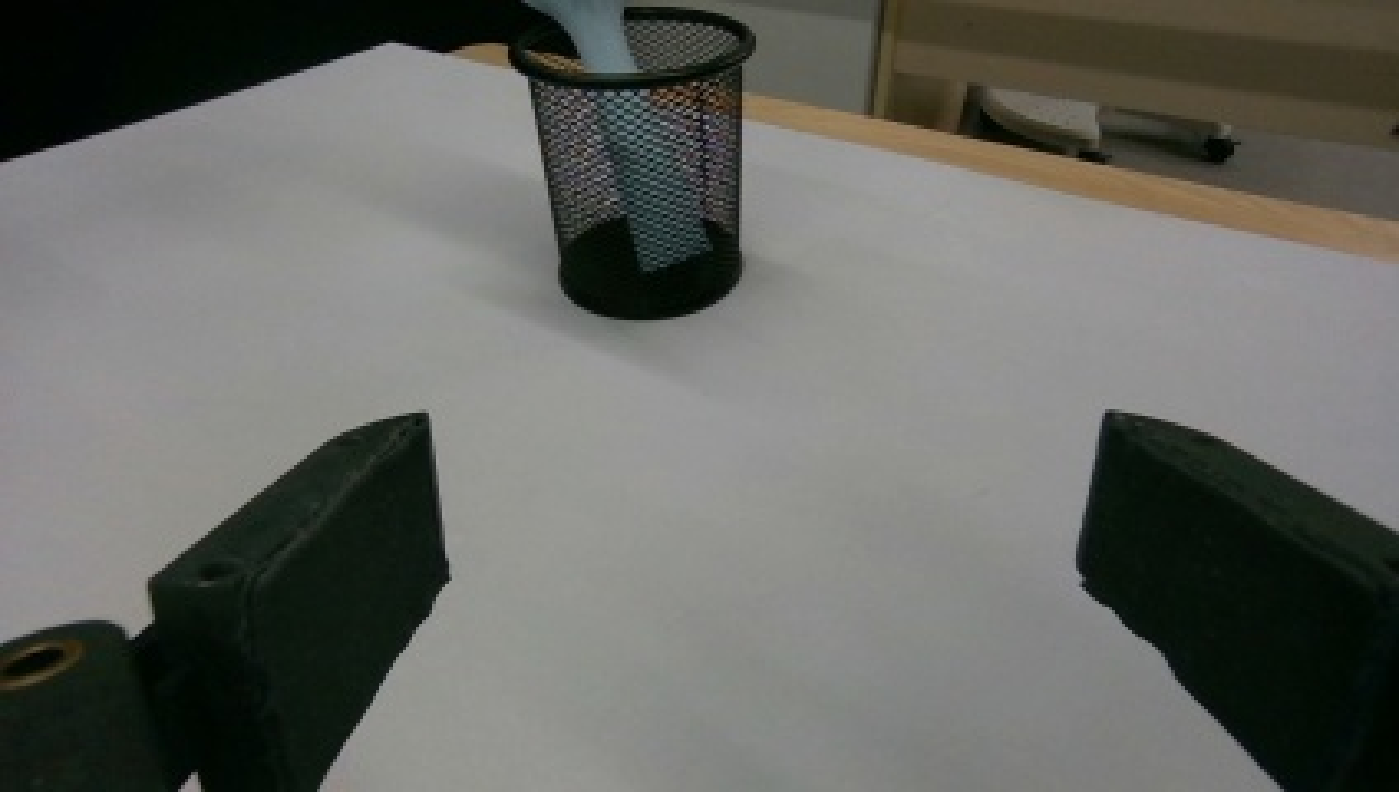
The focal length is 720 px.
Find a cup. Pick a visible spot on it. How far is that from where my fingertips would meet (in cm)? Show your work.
Where the fingertips would meet: pixel (754, 437), depth ~ 11.2 cm
Cup: pixel (648, 183), depth ~ 26.0 cm
Ahead = object depth - fingertip depth = 26.0 - 11.2 = 14.8 cm
Right of the fingertips ~ -2.7 cm
Down from the fingertips ~ -8.3 cm
Straight-line distance = sqrt(ahead**2 + right**2 + down**2) = sqrt(14.8**2 + (-2.7)**2 + (-8.3)**2) = 17.2 cm
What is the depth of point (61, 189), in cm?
41.3
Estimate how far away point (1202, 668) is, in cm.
7.7
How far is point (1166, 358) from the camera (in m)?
0.265
